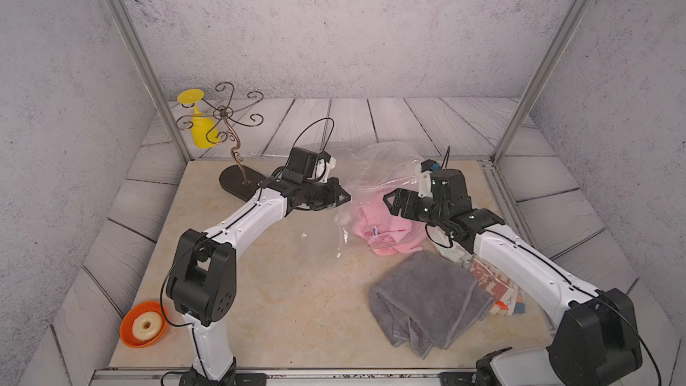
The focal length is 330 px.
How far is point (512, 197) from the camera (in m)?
1.176
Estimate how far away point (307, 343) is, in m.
0.820
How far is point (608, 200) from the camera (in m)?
0.787
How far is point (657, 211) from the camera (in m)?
0.666
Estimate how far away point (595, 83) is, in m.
0.817
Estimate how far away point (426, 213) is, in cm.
71.8
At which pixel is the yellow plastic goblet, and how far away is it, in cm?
(203, 128), 98.1 cm
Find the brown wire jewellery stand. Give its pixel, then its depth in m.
(224, 112), 0.920 m
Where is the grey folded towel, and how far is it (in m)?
(426, 303), 0.834 m
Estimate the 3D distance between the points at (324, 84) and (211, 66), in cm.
35.2
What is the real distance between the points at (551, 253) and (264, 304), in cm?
86.2
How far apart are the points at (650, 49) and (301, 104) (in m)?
0.864
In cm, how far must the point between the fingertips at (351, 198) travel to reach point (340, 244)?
12.8
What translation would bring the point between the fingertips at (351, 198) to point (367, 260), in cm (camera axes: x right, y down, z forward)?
5.4, 18.8, 8.8
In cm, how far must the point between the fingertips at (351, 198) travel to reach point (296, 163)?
22.4
